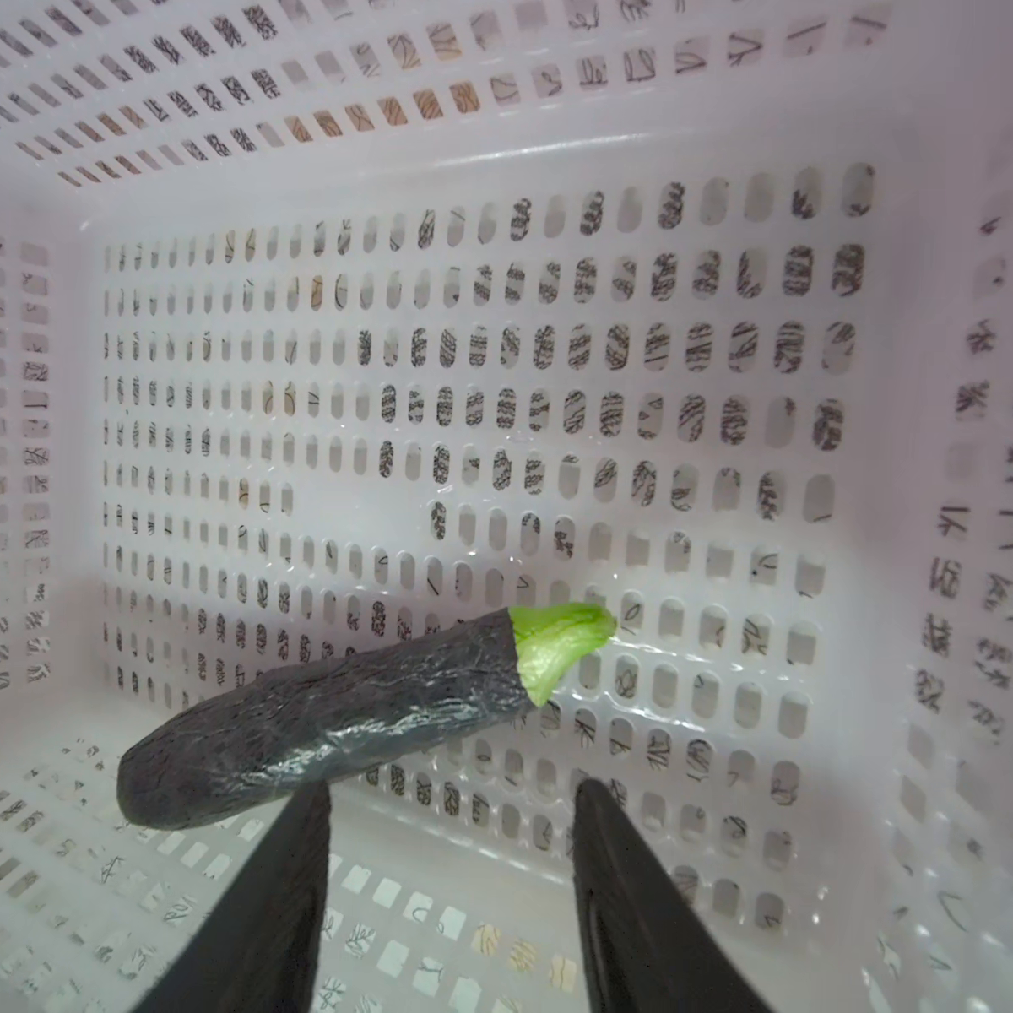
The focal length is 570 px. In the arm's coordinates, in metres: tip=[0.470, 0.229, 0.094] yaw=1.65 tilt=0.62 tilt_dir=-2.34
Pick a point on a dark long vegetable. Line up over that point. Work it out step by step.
Dark long vegetable: at (333, 715)
Where the gripper would land: (527, 714)
Gap right in the image ≈ -0.053 m
Gap up in the image ≈ -0.007 m
Image right, in the arm's axes = (cos(yaw), sin(yaw)) = (cos(1.65), sin(1.65)) = (-0.079, 0.997)
Image up, in the arm's axes = (-sin(yaw), cos(yaw)) = (-0.997, -0.079)
Move = gap right * image right + gap up * image up = -0.053 * (-0.079, 0.997) + (-0.007) * (-0.997, -0.079) = (0.011, -0.052) m
Goal = tip + move = (0.470, 0.229) + (0.011, -0.052) = (0.481, 0.177) m
Length of the move = sqrt(0.011^2 + (-0.052)^2) = 0.053 m
Lined up to begin with (within 0.02 m)? 0.053 >= 0.02, so no
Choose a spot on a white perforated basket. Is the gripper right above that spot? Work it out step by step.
White perforated basket: at (755, 322)
Where the gripper would land: (527, 714)
Gap right in the image ≈ 0.049 m
Gap up in the image ≈ 0.087 m
Image right, in the arm's axes = (cos(yaw), sin(yaw)) = (cos(1.65), sin(1.65)) = (-0.079, 0.997)
Image up, in the arm's axes = (-sin(yaw), cos(yaw)) = (-0.997, -0.079)
Move = gap right * image right + gap up * image up = 0.049 * (-0.079, 0.997) + 0.087 * (-0.997, -0.079) = (-0.091, 0.042) m
Goal = tip + move = (0.470, 0.229) + (-0.091, 0.042) = (0.379, 0.271) m
Length of the move = sqrt((-0.091)^2 + 0.042^2) = 0.100 m
Lined up (within 0.02 m)? 0.100 >= 0.02, so no
